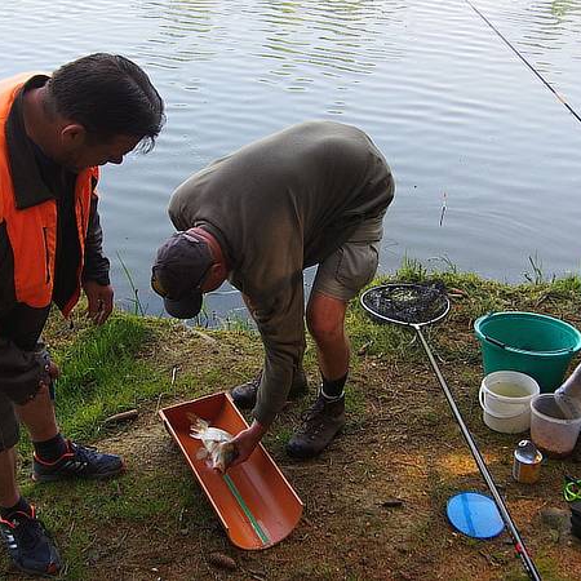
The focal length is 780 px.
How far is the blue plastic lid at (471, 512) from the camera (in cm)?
257.2
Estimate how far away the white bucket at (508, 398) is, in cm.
302.0
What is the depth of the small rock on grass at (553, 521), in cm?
253.7
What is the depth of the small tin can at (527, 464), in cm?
270.6
